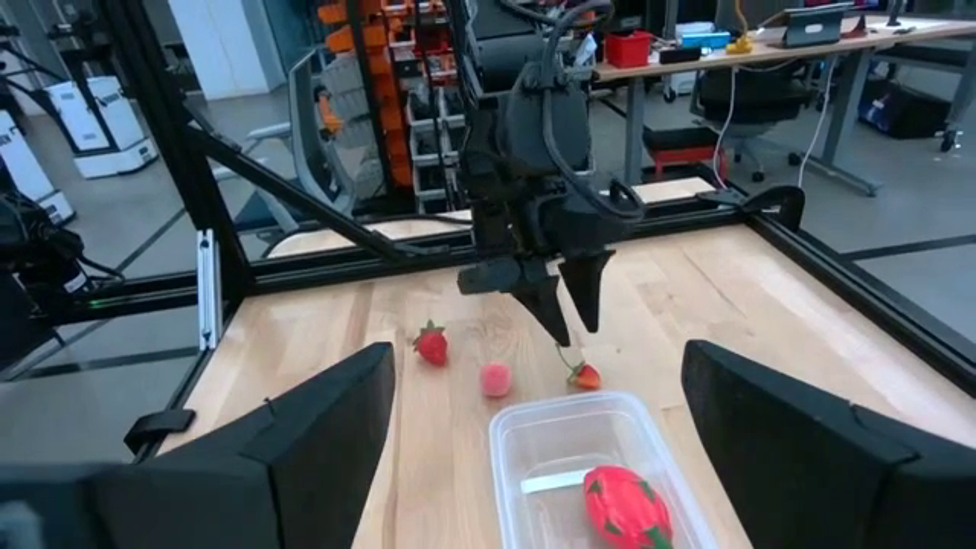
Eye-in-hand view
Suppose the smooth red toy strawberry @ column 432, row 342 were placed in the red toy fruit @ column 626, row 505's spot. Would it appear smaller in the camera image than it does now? no
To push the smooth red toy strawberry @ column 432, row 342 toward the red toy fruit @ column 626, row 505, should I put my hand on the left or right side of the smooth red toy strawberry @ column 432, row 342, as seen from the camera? left
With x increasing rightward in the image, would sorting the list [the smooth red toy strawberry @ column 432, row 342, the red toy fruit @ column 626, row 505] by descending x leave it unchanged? no
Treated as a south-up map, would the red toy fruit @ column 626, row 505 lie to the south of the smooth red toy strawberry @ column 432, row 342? no
